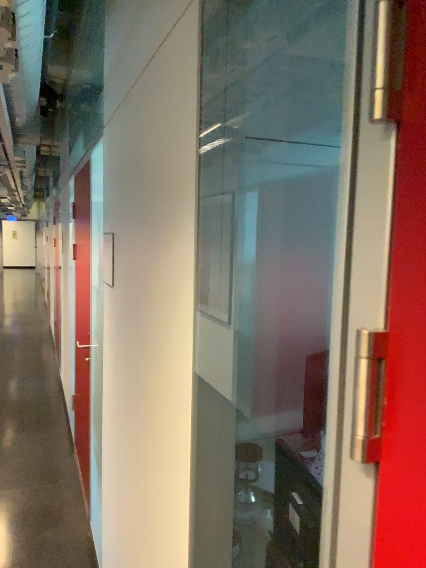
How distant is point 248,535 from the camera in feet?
3.35

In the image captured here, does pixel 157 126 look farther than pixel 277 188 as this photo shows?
Yes

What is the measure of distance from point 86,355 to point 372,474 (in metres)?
2.81

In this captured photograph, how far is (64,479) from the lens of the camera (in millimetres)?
3230

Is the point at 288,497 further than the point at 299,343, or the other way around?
the point at 299,343

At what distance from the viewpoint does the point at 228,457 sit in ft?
3.17

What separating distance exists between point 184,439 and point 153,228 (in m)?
0.53

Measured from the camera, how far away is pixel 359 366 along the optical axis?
1.39 feet

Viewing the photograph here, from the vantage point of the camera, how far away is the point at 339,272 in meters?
0.45

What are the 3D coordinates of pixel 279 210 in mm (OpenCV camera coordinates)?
(138, -137, 960)

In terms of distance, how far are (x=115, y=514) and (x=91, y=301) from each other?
1.12 metres

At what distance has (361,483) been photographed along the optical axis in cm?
45

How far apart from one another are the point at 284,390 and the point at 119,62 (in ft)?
5.28

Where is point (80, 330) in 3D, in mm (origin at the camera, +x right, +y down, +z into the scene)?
(-845, 338, 3008)

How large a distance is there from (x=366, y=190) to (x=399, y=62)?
11cm

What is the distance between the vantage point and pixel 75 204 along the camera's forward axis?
289 centimetres

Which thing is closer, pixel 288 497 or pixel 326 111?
pixel 288 497

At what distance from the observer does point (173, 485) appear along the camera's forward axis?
1.07m

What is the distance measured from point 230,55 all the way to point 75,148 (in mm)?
3218

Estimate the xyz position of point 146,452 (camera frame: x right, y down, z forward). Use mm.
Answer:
(-183, 488, 1315)

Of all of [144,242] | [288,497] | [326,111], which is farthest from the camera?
[326,111]

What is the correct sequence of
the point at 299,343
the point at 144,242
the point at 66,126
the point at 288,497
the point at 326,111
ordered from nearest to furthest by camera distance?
the point at 288,497 → the point at 144,242 → the point at 326,111 → the point at 299,343 → the point at 66,126

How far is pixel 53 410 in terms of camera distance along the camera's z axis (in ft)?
14.4
